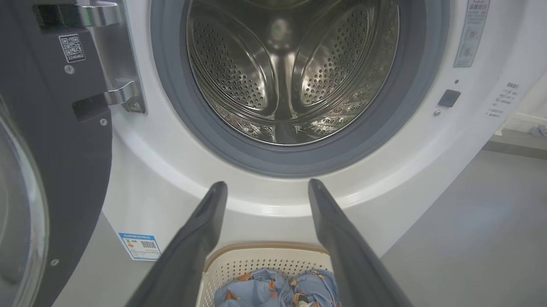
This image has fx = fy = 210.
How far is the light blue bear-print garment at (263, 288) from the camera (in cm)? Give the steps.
Actual span ≈ 13.9 cm
Edges: (220, 288), (290, 288)
Span in the image = 290 - 220 = 70 px
Depth = focal length × actual span / span in the image = 210 × 13.9 / 70 = 41.7 cm
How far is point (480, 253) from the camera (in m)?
0.63
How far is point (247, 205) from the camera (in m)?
0.37
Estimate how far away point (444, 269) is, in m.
0.57
